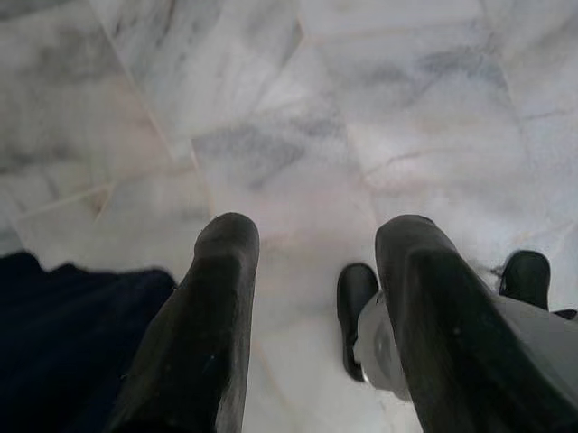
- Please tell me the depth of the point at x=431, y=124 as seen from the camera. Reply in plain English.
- Estimated at 62.3 cm.
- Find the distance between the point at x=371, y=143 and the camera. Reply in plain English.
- Somewhere near 61.9 cm.
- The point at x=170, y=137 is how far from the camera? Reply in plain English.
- I'd say 63.3 cm.
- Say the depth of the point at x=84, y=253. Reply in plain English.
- Estimated at 64.0 cm.
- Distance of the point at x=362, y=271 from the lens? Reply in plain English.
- Close to 59.8 cm.
